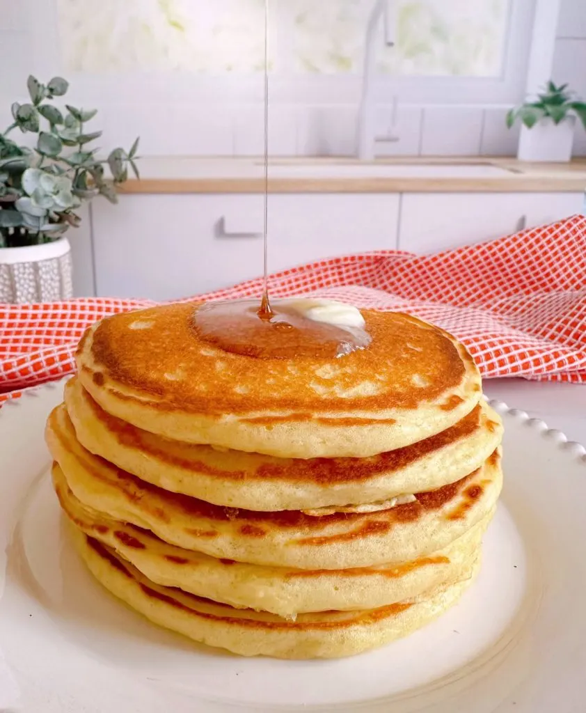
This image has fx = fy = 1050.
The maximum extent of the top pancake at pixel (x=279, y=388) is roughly 5 inches.
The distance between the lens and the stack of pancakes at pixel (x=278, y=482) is 12 inches.
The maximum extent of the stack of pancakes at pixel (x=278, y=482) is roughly 5 inches.
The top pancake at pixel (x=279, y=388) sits 12 inches from the camera.
